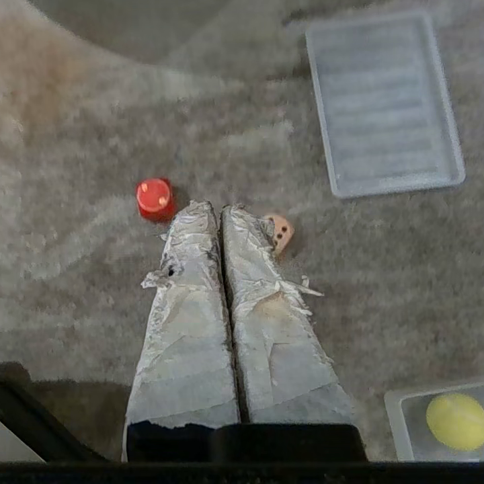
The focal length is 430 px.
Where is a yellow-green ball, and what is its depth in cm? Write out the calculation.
Position in the image: (459, 421)
Opposite edges: (458, 392), (458, 450)
Span in the image = 450 - 392 = 58 px
Actual span ~ 6.7 cm
Depth = focal length * actual span / span in the image = 430 * 6.7 / 58 = 49.7 cm
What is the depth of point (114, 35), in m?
0.70
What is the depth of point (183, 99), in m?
0.68
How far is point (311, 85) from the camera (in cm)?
65.9
